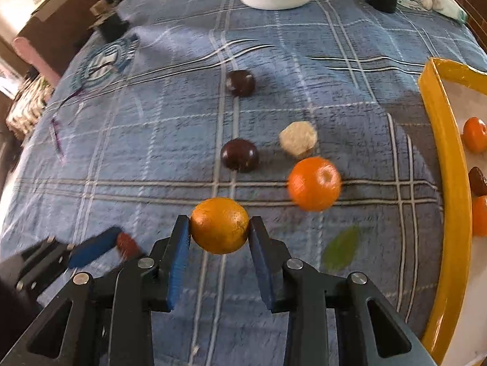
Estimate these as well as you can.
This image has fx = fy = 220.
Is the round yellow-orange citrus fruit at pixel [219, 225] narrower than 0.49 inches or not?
No.
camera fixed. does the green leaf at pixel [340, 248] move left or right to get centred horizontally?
Left.
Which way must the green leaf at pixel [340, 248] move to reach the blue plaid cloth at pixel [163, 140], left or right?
Left.
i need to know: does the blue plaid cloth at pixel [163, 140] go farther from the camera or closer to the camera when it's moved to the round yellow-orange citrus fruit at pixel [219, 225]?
Closer.
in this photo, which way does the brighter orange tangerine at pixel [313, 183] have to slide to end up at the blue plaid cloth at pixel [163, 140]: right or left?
Left.
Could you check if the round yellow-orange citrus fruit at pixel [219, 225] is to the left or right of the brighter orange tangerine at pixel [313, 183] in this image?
Left.
